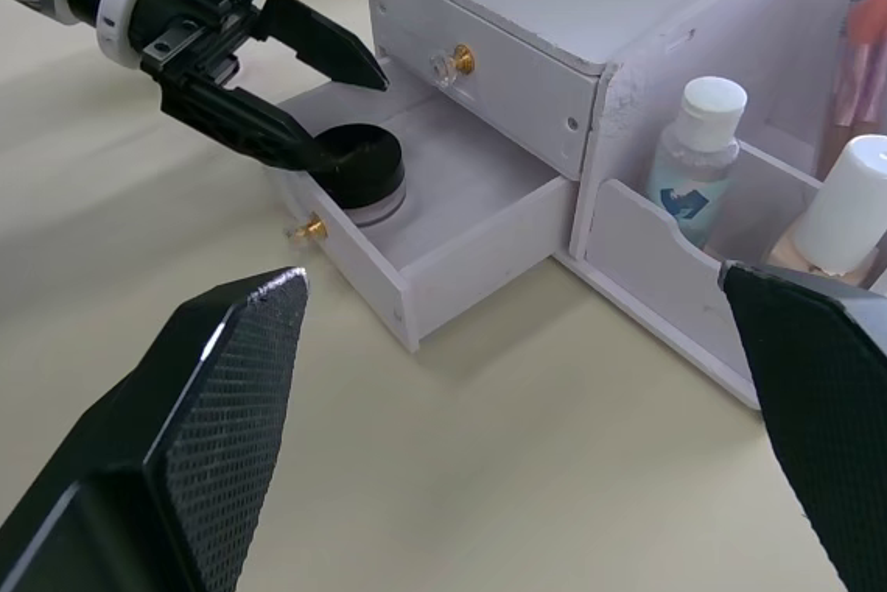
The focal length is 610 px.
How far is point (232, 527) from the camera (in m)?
0.072
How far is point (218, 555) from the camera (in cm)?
6.8
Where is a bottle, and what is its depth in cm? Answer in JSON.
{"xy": [699, 147], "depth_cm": 23.2}
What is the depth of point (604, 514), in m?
0.232
